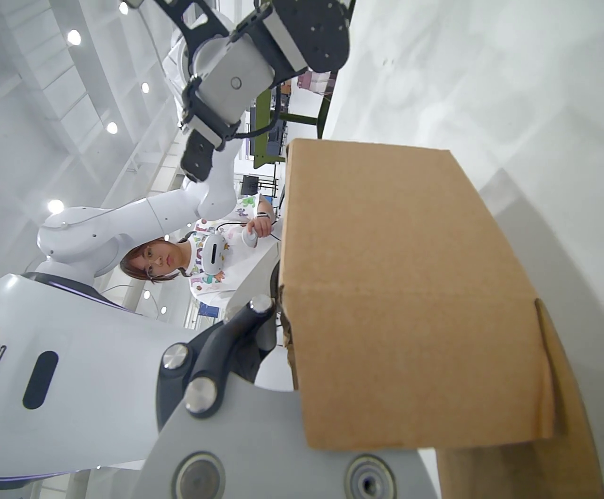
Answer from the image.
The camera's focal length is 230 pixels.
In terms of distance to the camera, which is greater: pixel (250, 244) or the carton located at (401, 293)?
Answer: pixel (250, 244)
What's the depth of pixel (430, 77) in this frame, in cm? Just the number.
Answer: 17
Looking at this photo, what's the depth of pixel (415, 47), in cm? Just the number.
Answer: 18
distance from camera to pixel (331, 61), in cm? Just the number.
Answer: 14
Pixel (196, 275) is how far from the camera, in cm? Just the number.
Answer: 85
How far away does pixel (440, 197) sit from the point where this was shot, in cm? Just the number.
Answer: 9
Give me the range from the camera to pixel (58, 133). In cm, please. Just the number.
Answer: 329
